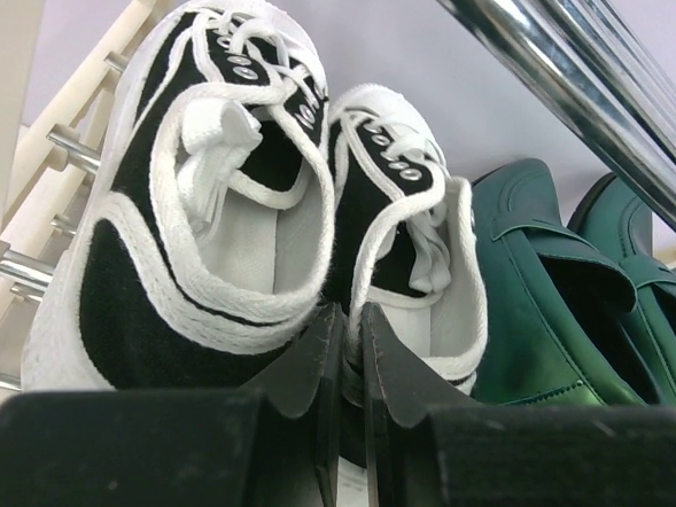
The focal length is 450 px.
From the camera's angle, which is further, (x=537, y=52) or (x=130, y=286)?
(x=130, y=286)

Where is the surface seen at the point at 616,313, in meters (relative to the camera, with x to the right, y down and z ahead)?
(0.176, 0.038, 0.277)

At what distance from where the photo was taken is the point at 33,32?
0.087 meters

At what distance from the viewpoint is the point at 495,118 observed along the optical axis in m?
0.372

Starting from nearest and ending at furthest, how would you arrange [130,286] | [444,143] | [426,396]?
[426,396], [130,286], [444,143]

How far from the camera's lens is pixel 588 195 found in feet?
1.271

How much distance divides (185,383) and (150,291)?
0.024 meters

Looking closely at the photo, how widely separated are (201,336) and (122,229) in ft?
0.112

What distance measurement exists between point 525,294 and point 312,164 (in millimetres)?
139

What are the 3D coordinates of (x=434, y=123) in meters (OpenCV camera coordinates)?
(0.081, -0.109, 0.375)

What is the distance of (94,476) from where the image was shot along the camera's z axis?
31 mm

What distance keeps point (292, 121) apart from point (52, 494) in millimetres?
142

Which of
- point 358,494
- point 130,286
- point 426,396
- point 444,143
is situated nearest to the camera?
point 426,396

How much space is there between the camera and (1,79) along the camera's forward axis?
0.307 ft

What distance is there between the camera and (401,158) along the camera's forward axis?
19.2cm

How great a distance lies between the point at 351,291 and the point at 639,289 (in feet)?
0.803

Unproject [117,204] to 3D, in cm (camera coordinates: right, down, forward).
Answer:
(-5.8, -1.3, 11.8)

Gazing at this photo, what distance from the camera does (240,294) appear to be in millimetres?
106

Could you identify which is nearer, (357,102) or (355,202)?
(355,202)

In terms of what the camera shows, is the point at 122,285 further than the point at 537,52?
Yes

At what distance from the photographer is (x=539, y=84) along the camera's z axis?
8.5 cm

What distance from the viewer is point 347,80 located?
0.342m

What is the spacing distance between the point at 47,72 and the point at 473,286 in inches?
13.83
